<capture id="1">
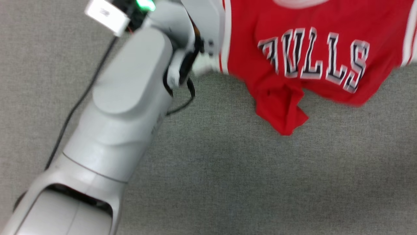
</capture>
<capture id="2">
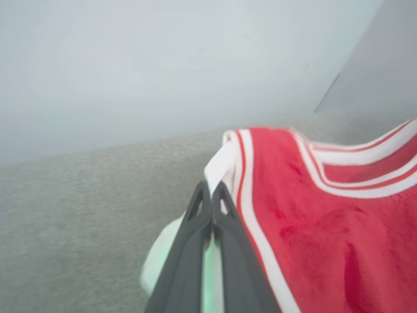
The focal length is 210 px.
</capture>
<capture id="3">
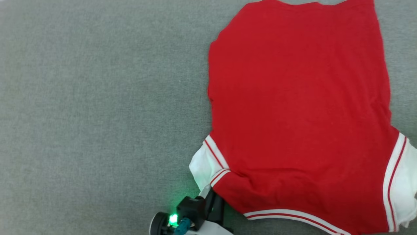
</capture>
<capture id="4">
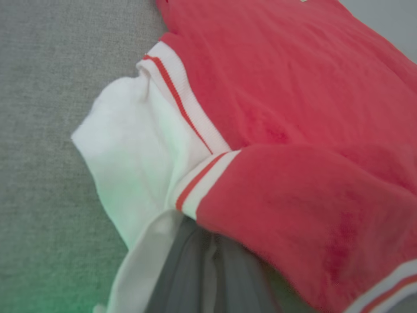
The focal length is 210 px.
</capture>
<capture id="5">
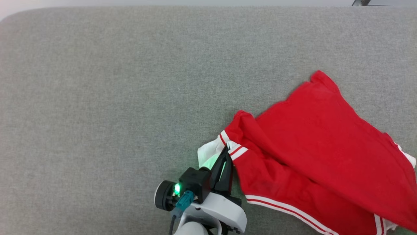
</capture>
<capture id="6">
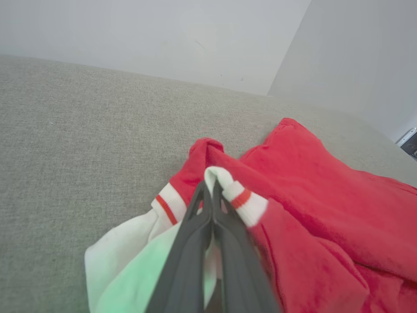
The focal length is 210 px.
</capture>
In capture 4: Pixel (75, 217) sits 7.8 cm from the camera.
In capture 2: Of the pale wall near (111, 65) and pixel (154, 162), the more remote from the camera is the pale wall near (111, 65).
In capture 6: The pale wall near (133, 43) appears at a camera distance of 47.0 cm.
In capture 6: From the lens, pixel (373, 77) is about 78.1 cm away.
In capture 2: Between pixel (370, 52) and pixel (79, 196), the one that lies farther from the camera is pixel (370, 52).
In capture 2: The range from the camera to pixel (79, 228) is 18.4 cm.
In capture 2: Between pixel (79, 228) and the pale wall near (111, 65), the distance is 21.1 cm.
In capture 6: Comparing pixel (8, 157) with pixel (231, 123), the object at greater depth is pixel (231, 123).
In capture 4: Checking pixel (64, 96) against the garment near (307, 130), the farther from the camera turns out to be the garment near (307, 130).
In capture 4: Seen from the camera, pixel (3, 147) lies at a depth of 8.1 cm.
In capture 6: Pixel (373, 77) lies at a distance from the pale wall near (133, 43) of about 85.6 cm.
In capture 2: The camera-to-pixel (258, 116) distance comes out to 44.9 cm.
